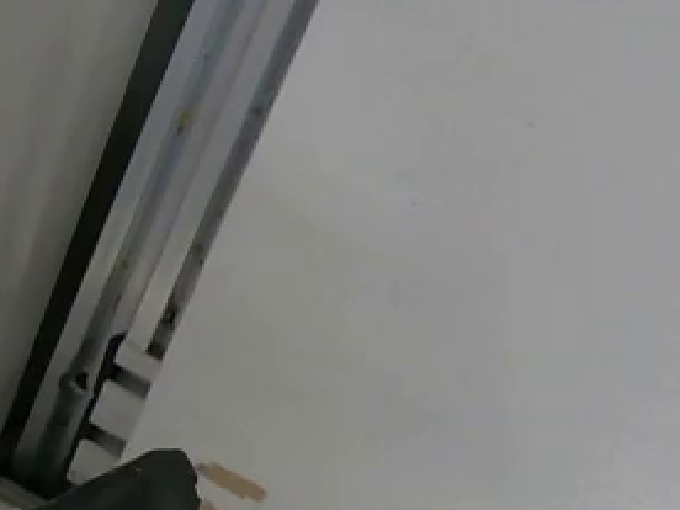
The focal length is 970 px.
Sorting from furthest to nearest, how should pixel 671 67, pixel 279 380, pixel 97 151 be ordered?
pixel 97 151 → pixel 279 380 → pixel 671 67

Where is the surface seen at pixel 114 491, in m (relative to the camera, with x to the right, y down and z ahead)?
(-0.029, 0.031, 0.128)

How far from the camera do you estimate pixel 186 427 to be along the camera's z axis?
39.6 centimetres

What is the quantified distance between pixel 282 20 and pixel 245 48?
0.022m

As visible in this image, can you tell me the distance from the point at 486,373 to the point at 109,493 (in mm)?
245

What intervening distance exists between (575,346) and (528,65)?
4.00 inches

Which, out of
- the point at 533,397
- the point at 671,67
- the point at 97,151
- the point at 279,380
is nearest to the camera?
the point at 671,67

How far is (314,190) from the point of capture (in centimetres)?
37.0

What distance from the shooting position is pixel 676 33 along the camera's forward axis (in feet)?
1.068

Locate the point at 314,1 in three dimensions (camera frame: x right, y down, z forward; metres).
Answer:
(-0.008, -0.091, 0.366)

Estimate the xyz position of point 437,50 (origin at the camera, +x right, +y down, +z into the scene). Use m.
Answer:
(0.035, -0.072, 0.351)

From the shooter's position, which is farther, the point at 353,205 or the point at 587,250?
the point at 353,205

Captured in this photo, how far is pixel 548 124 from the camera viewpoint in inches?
13.45

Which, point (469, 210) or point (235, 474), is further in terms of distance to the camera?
point (235, 474)

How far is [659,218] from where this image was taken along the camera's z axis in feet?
1.092

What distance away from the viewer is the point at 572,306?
1.132ft

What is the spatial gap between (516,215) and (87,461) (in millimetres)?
216

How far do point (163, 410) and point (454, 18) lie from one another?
0.189m

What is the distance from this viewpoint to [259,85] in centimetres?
38.6

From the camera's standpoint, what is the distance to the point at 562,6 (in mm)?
336

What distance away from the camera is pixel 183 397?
395 millimetres

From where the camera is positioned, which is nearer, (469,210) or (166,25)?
(469,210)

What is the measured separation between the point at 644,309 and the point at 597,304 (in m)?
0.017
